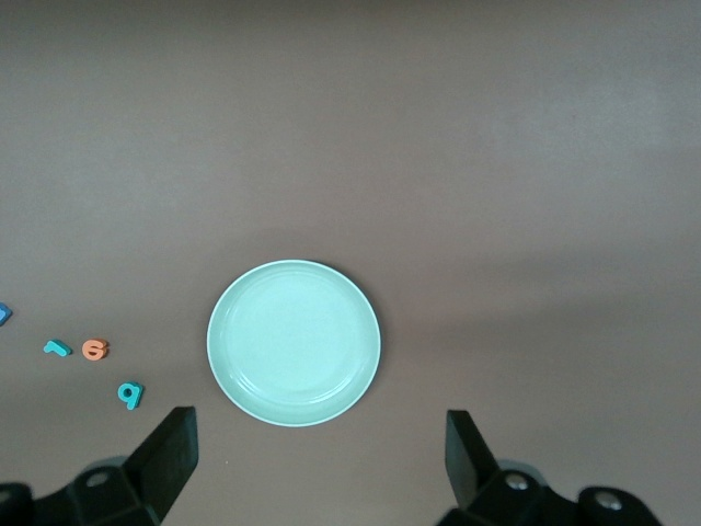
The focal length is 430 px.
the spot at pixel column 514, row 310 camera depth = 506 millimeters.
spatial distance the spot at pixel column 147, row 446 to the spot at pixel column 447, row 184 = 425 millimeters.
the spot at pixel column 147, row 446 depth (from camera) = 121 millimeters.
depth reading for the spot at pixel column 68, row 172 = 481 millimeters.
Euclidean distance the spot at pixel column 514, row 310 to the spot at pixel column 612, row 407 = 180 millimeters.
the spot at pixel column 447, row 184 depth value = 485 millimeters.
measured distance the spot at pixel column 148, row 494 to the spot at pixel column 226, row 149 = 421 millimeters.
